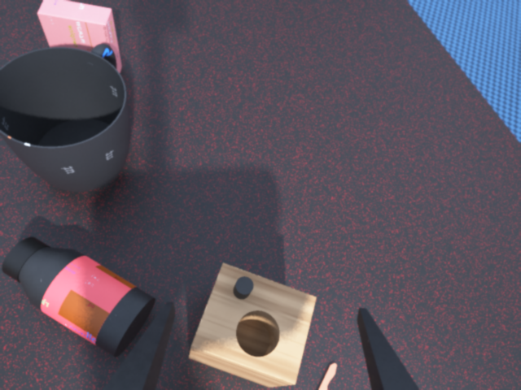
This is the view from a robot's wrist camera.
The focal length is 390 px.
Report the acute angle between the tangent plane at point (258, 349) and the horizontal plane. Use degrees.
0
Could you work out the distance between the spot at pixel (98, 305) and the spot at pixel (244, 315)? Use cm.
9.4
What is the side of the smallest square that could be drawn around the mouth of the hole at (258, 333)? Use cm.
2.6
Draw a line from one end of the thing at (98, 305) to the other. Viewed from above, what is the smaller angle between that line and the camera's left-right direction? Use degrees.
28
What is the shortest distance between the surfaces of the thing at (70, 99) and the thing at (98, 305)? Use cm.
4.6
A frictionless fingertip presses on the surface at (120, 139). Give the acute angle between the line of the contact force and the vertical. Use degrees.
87
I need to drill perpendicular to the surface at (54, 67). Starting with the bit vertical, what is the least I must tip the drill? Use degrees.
88
